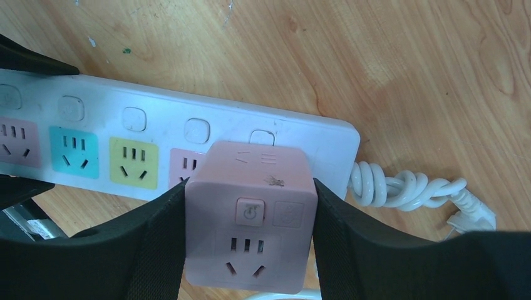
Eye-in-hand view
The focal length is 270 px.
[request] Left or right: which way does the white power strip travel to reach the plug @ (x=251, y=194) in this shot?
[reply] Right
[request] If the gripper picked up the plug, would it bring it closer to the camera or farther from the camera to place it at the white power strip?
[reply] Farther
